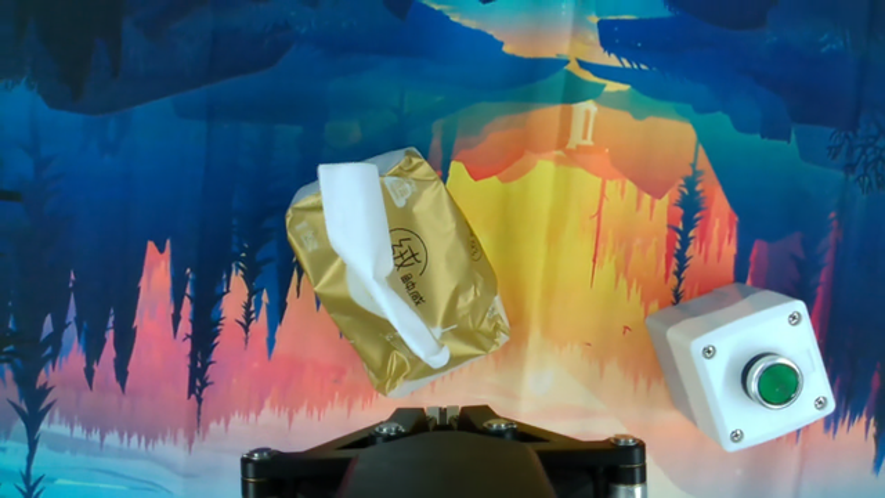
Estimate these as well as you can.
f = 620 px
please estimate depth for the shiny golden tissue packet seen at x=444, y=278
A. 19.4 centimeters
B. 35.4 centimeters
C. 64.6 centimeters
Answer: B. 35.4 centimeters
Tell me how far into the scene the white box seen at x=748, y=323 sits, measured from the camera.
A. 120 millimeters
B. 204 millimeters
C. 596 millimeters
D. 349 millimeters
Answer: D. 349 millimeters
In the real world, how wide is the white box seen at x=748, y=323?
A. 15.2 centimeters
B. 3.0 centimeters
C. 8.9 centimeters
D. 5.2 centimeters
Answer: C. 8.9 centimeters
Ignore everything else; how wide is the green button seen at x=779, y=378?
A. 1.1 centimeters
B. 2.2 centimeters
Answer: B. 2.2 centimeters
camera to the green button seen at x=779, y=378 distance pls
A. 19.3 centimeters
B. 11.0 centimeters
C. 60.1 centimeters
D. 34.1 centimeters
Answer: D. 34.1 centimeters
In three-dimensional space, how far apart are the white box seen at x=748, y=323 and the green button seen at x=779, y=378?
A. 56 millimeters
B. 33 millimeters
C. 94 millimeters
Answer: B. 33 millimeters
